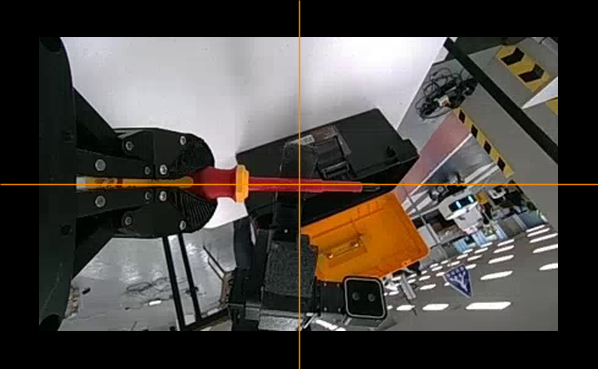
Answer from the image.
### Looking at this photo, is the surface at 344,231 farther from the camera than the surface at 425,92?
no

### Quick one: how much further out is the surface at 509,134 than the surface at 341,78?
about 167 cm

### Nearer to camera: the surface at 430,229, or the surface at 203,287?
the surface at 203,287

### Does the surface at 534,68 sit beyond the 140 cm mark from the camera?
yes

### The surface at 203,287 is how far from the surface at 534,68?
about 539 cm

